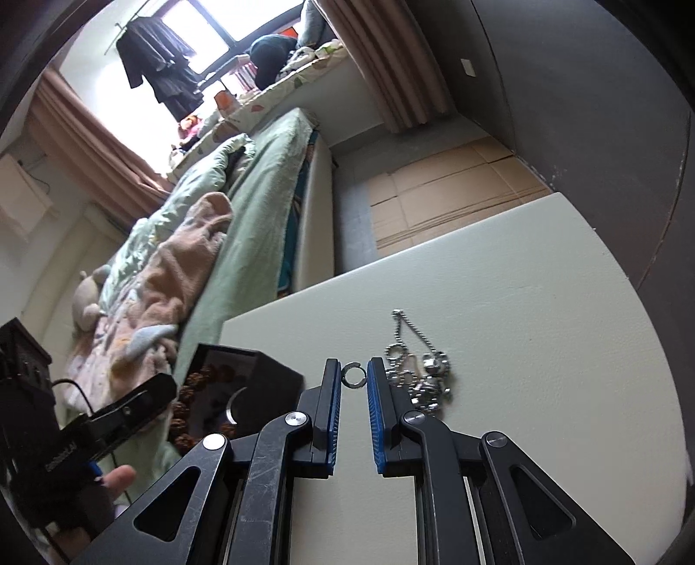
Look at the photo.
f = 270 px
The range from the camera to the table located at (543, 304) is 16 cm.
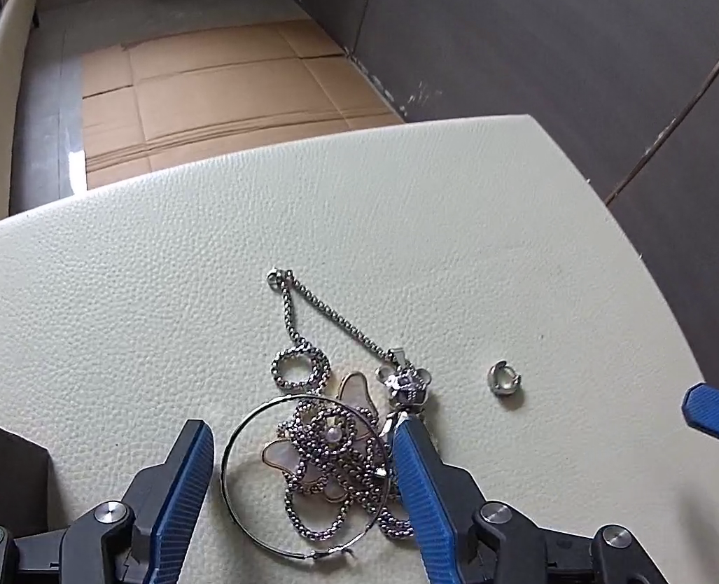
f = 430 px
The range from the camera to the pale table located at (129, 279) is 14 cm.
